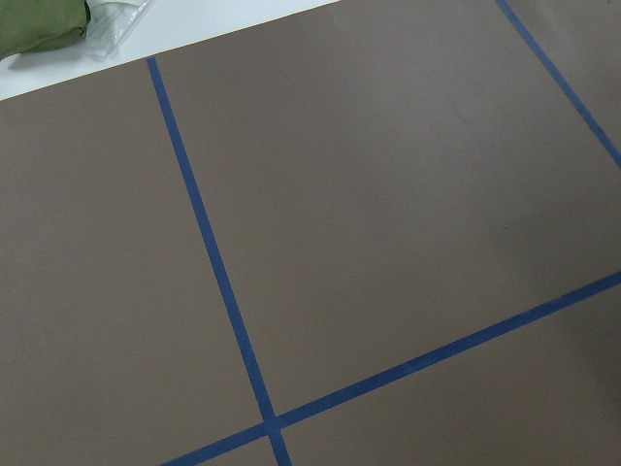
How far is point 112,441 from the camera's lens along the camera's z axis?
1.147ft

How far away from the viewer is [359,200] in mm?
428

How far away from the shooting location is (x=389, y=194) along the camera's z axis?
430mm

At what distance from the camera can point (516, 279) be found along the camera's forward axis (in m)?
0.398

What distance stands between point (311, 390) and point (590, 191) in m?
0.322

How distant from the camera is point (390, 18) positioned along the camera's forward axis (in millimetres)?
513

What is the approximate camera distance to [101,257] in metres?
0.406

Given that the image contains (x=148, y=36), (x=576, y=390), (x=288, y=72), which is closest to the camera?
(x=576, y=390)

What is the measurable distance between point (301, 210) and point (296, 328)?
11.1 centimetres

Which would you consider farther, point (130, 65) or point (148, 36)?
point (148, 36)

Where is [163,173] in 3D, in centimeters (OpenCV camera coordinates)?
(-14.3, -6.1, 43.8)

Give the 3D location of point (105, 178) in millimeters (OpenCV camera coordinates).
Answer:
(-199, -56, 436)

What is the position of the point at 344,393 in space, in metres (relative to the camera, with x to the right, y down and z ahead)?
(0.027, 0.127, 0.362)

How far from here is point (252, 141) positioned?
0.453 metres

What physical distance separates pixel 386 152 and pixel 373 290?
0.468 ft

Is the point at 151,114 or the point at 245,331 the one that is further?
the point at 151,114

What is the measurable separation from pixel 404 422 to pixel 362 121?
0.285 m

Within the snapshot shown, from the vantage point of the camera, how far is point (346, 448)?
0.348m

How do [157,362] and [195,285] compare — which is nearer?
[157,362]

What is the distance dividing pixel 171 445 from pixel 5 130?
35.3 centimetres

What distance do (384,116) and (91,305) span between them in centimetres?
33.0

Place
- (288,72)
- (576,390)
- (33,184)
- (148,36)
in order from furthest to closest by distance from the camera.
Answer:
(148,36) > (288,72) > (33,184) > (576,390)

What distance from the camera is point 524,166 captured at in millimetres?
442
